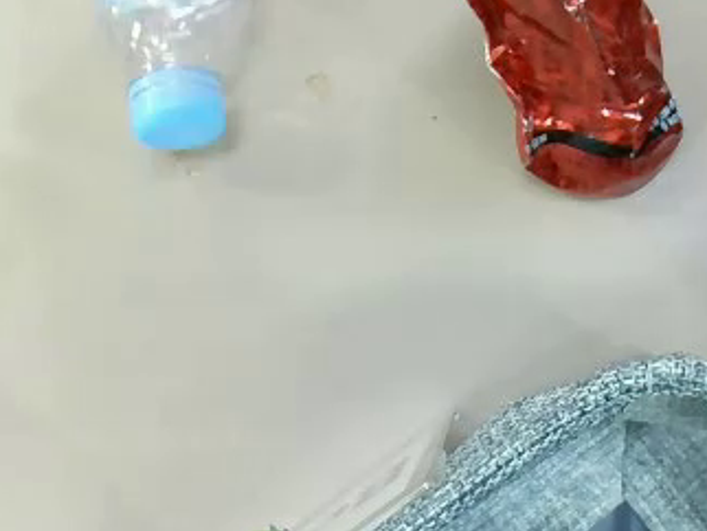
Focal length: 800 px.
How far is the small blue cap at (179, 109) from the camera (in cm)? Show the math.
True size: about 3.2 cm
Endpoints: (130, 109), (225, 109)
Size in pixels = 225 - 130 = 95 px
Depth = focal length * true size / size in pixels = 800 * 3.2 / 95 = 26.9 cm
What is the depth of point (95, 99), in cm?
30.1
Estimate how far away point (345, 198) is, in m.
0.266
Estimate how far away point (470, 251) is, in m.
0.252
